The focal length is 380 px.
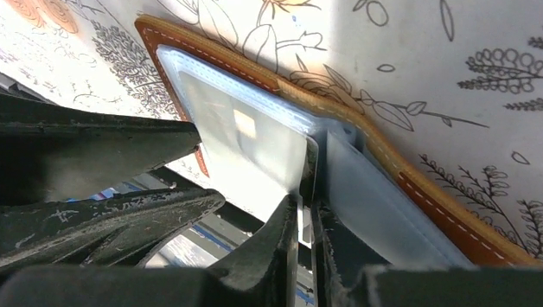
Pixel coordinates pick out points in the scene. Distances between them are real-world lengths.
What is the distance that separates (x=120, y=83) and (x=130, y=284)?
18.4cm

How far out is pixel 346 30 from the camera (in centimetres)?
8.4

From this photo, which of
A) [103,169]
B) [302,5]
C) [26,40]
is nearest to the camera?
[302,5]

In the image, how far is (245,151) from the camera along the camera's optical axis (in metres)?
0.144

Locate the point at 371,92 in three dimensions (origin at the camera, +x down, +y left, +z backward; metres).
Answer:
(-0.015, -0.025, -0.093)

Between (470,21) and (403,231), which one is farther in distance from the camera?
(403,231)

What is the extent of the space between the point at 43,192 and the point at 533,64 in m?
0.167

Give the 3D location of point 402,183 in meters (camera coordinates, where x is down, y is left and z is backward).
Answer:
(0.008, -0.037, -0.102)

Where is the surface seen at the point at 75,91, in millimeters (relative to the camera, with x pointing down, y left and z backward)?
(-42, 131, -265)

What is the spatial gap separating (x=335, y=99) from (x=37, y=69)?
0.268 meters

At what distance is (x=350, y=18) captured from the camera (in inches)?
3.19

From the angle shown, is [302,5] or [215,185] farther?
[215,185]

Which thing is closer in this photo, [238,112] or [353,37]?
[353,37]

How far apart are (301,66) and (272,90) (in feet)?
0.042

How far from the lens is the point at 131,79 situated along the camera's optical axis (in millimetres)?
186

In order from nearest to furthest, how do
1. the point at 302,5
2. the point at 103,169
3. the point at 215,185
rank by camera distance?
the point at 302,5 → the point at 103,169 → the point at 215,185

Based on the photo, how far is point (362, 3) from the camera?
0.251 ft

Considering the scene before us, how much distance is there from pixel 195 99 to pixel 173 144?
2.9 cm

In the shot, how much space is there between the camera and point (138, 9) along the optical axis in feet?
0.445

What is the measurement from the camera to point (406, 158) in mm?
102

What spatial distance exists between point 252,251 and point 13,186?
0.107m

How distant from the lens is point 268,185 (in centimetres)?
15.4

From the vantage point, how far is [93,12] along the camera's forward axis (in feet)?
0.524
